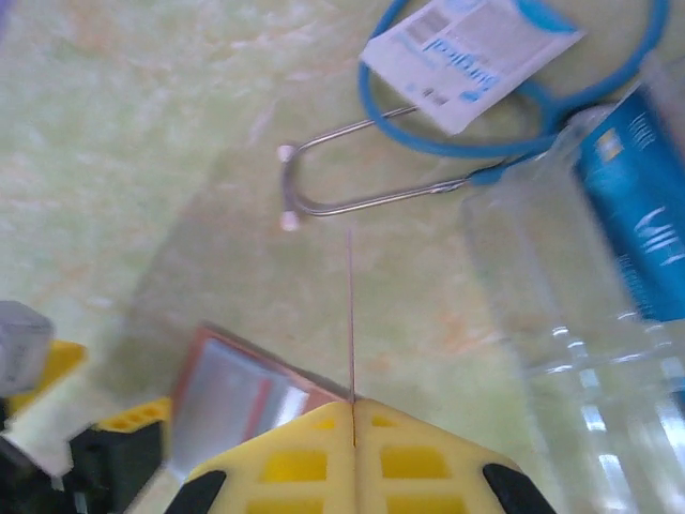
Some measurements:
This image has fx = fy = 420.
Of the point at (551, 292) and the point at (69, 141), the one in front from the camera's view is the point at (551, 292).
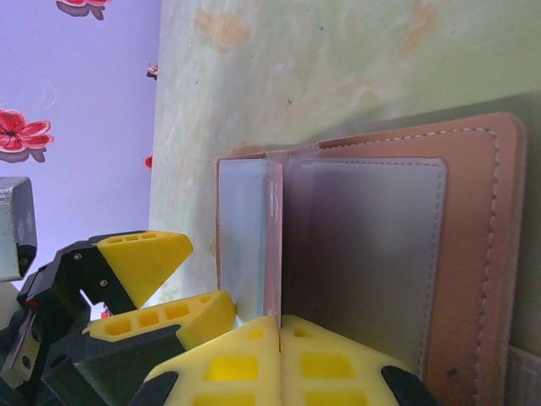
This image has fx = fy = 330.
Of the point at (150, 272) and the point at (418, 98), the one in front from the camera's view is the point at (418, 98).
